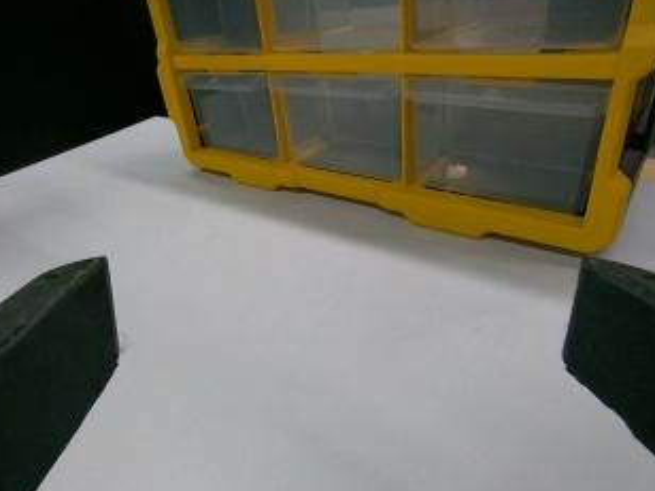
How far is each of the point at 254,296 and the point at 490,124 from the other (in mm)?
182

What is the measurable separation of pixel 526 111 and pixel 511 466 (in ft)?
0.604

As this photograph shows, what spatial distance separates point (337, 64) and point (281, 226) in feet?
0.419

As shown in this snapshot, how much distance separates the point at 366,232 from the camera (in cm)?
34.6

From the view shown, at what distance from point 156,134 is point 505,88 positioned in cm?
50.3

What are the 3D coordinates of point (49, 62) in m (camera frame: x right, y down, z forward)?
(-0.837, -0.552, 1.328)

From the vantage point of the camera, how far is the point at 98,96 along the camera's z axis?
1.488m

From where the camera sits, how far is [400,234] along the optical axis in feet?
1.112

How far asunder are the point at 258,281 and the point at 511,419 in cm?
17.0

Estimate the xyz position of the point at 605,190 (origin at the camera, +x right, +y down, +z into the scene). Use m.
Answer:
(0.151, -0.030, 0.261)

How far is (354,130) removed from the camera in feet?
1.163

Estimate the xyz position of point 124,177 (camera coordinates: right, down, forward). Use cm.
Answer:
(-22.9, -7.7, 50.5)

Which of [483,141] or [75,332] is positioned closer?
[75,332]

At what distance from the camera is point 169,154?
0.554 metres

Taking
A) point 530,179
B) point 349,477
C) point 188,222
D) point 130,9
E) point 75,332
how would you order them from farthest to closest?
1. point 130,9
2. point 188,222
3. point 530,179
4. point 349,477
5. point 75,332

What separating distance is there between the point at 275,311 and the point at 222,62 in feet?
0.781

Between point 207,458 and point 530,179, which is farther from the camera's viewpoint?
point 530,179

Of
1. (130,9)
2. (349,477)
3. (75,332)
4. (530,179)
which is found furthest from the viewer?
(130,9)

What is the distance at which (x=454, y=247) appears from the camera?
12.51 inches

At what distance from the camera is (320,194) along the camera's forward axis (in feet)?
1.347

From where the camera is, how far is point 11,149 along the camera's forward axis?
4.274 ft

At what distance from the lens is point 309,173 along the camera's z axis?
393 millimetres

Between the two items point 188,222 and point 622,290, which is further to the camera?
point 188,222
